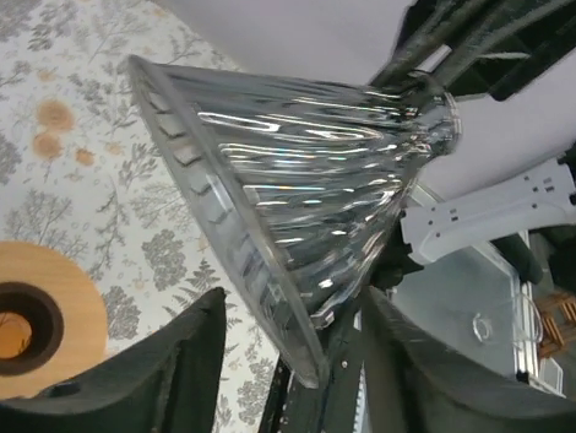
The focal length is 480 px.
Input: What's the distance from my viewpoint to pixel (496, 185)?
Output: 54.8 cm, roughly.
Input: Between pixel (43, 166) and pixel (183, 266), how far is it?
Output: Straight line: 18.3 cm.
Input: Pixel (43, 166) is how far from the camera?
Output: Maybe 50.9 cm.
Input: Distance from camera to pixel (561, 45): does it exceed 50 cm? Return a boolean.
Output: False
